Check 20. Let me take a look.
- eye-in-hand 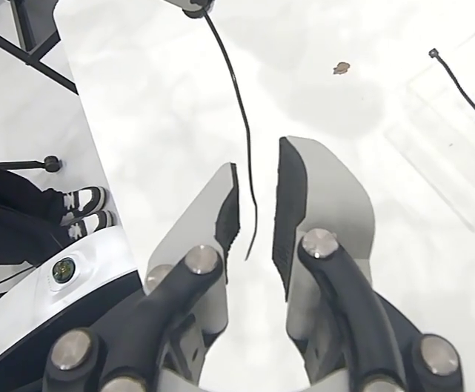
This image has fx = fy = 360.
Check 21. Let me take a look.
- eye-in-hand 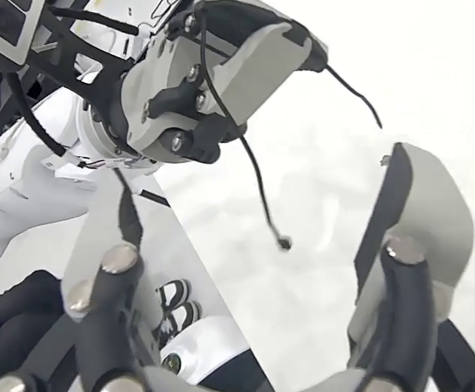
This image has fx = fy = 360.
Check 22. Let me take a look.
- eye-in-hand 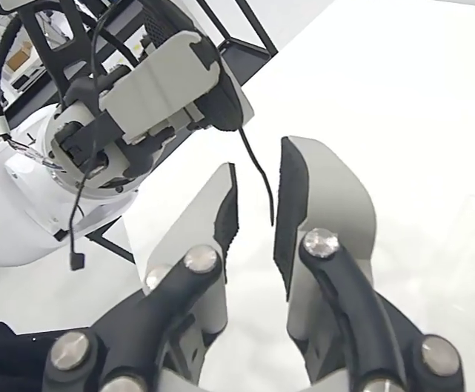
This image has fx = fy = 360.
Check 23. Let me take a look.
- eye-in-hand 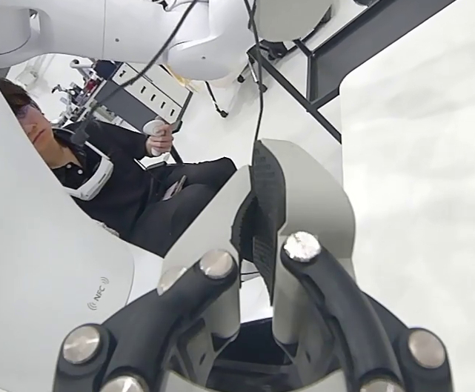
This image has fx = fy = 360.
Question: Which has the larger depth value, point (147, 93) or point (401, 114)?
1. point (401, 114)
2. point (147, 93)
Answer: 2

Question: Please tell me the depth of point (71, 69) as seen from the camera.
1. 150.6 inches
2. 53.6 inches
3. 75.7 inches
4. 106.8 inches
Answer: 1

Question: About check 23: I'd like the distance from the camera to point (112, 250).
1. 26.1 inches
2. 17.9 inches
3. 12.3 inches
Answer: 2

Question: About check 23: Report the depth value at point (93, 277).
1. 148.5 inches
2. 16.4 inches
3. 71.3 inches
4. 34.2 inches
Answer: 2

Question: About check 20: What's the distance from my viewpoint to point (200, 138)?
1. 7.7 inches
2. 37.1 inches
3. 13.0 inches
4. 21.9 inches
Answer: 3

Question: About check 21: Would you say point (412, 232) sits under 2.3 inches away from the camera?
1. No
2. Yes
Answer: 1

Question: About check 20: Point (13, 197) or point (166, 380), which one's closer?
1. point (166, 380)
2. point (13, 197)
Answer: 1

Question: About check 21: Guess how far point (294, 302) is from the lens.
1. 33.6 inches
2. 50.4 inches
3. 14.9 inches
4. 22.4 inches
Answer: 3

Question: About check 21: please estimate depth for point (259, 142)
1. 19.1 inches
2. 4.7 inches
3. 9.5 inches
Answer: 1

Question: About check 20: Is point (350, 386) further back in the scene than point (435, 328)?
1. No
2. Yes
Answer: 1

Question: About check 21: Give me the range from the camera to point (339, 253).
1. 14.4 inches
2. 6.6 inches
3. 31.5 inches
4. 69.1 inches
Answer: 1

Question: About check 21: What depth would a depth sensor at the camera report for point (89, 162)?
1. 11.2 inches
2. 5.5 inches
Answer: 1

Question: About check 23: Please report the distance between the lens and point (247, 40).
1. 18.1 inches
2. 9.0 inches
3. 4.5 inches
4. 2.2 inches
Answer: 1

